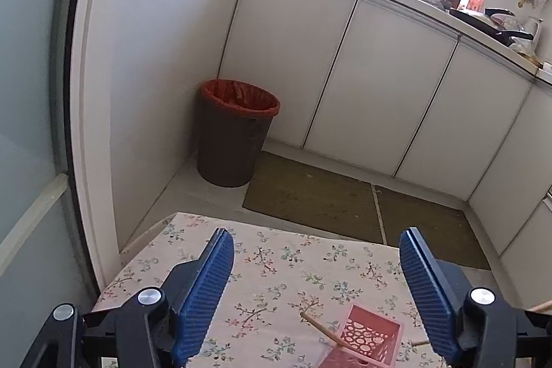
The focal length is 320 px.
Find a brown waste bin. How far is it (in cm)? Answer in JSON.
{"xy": [233, 133], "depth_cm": 93.5}
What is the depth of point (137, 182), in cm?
69.3
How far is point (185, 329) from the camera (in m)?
0.068
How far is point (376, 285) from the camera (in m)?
0.523
